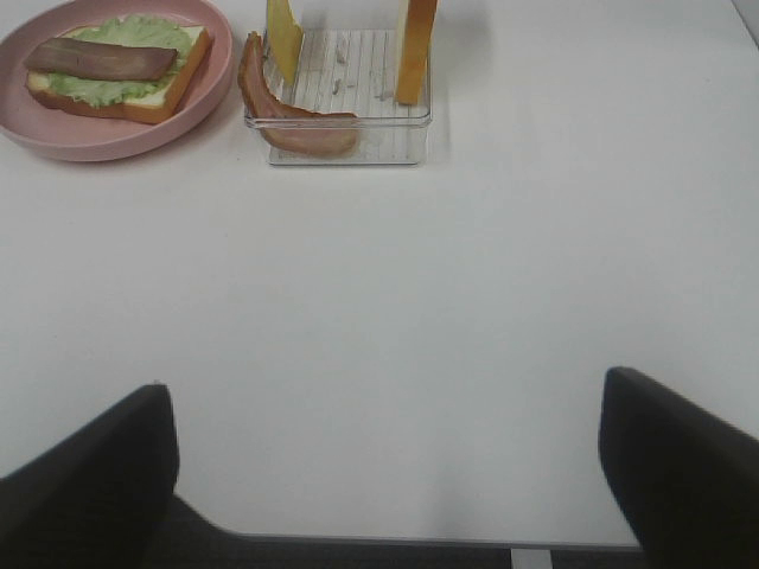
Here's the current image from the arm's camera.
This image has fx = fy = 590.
Estimate the left/right move needed to align the gripper with the plate located at (51, 133).

Left: 0.247m

The plate located at (51, 133): still ahead of the fingertips after they advance 0.7m in the direction they face? Answer yes or no.

No

